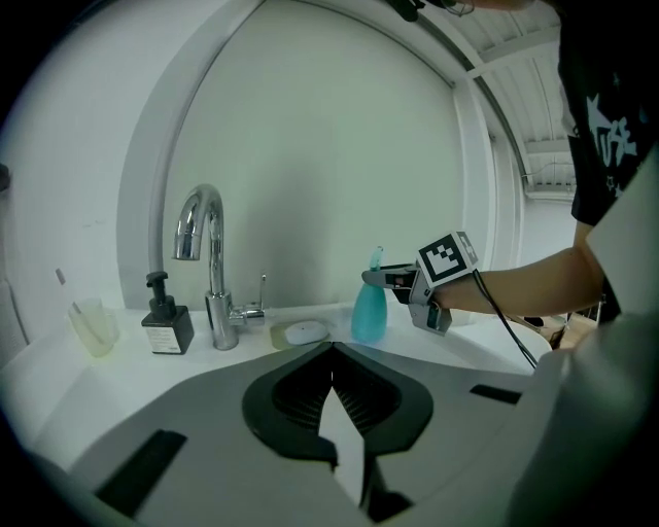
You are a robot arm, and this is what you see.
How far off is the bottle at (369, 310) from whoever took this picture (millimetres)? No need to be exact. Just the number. 310
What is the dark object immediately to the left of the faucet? It is a dark pump bottle with a white label.
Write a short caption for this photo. A person using a hand-worn gripper grasps a spray bottle beside a sink faucet.
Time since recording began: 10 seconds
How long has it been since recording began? It has been 10 seconds since recording began.
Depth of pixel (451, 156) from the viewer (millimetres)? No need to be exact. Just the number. 671
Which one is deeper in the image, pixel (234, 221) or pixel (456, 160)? pixel (456, 160)
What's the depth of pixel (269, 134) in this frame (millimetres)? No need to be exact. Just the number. 371
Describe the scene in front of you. A white sink counter holds a cup with a brush-like stick in it, a dark pump bottle, a chrome faucet, a bar of soap on a dish and a teal spray bottle. A person reaches in from the right wearing a hand-held device with a black-and-white marker cube, gripping the spray bottle. The gripper you see through is at the bottom of the view, with a pale wall behind the counter.
